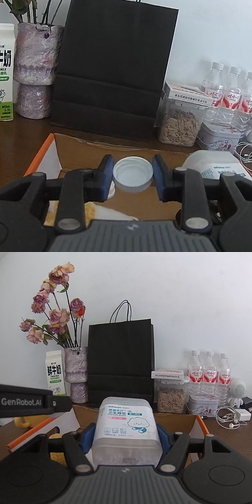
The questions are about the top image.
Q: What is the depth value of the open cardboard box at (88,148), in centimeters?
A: 35.0
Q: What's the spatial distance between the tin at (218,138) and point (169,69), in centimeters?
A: 23.6
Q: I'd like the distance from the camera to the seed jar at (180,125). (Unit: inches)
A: 20.8
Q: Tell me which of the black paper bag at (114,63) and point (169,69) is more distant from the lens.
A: point (169,69)
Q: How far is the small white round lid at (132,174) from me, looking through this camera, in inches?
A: 5.1
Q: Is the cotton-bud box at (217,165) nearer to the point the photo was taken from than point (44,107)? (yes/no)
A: Yes
